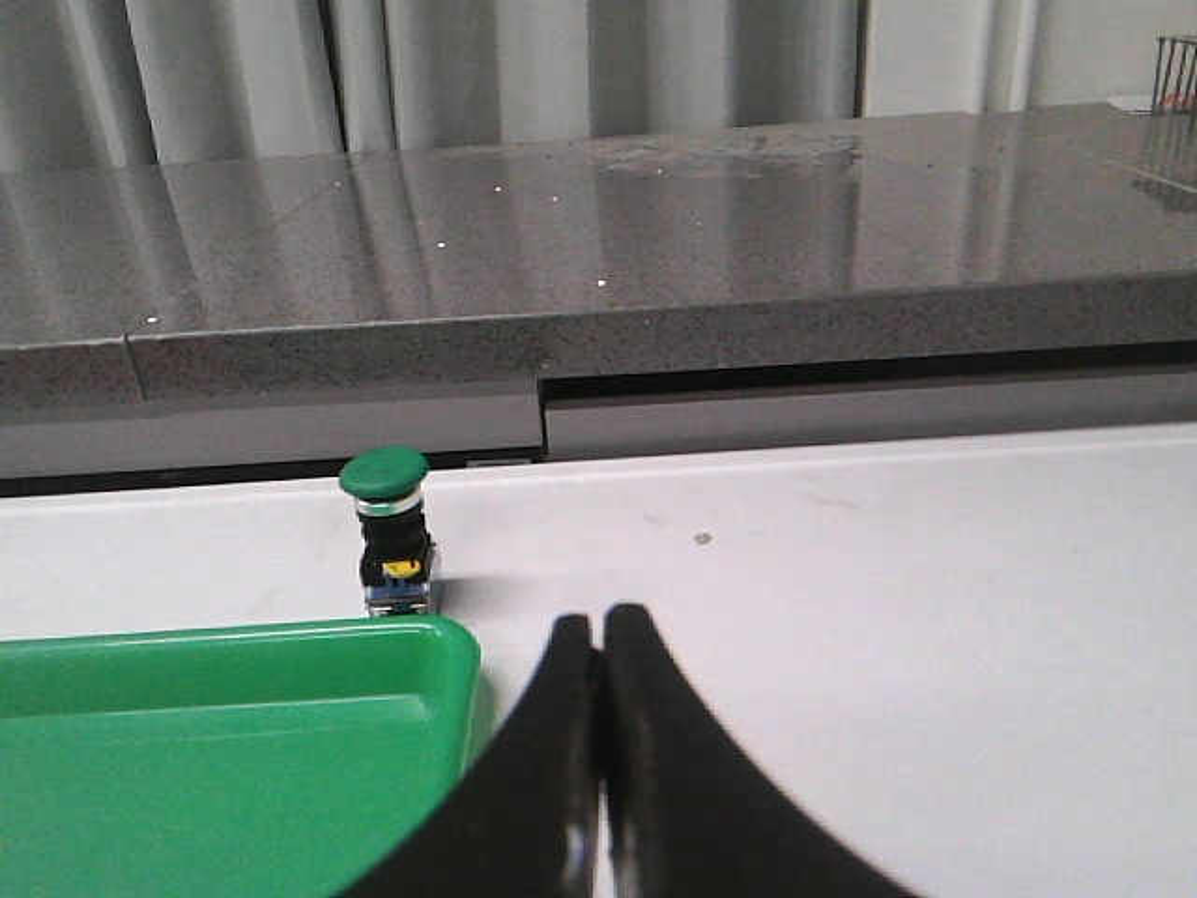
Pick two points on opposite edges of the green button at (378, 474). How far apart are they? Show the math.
Actual span ≈ 3.8 cm
Edges: (339, 480), (428, 467)
Span in the image = √((428 - 339)² + (480 - 467)²) = 90 px
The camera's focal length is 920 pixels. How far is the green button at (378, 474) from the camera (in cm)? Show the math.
Distance from the camera = focal length × actual span / span in the image = 920 × 3.8 / 90 = 38.8 cm
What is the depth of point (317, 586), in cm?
46.1
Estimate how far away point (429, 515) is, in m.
0.515
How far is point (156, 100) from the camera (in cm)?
104.6
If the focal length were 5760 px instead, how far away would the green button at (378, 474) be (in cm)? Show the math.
Distance from the camera = focal length × actual span / span in the image = 5760 × 3.8 / 90 = 243.2 cm
